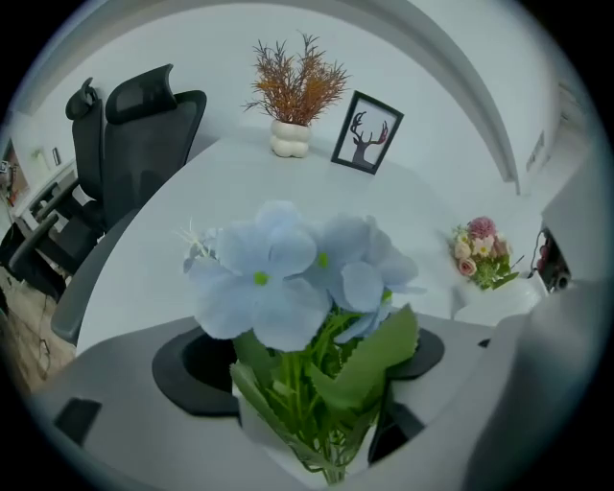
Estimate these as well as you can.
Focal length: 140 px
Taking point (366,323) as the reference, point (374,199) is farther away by 216 millimetres.
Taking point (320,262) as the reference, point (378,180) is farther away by 306 millimetres.
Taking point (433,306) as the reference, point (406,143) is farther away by 478 millimetres.
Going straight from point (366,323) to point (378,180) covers 432 millimetres.
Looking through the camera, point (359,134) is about 328 millimetres away.
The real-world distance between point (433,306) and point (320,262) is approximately 184 millimetres.
